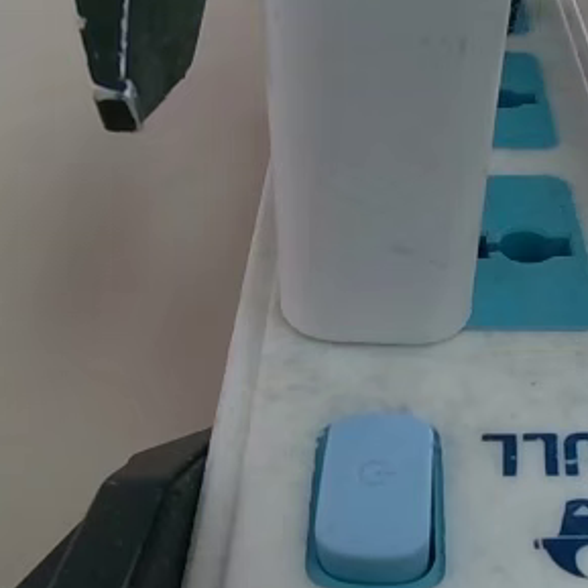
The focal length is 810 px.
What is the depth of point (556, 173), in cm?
12.2
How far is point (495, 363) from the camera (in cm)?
9.5
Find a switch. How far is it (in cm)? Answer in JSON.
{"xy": [375, 497], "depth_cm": 7.9}
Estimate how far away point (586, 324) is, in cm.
9.8
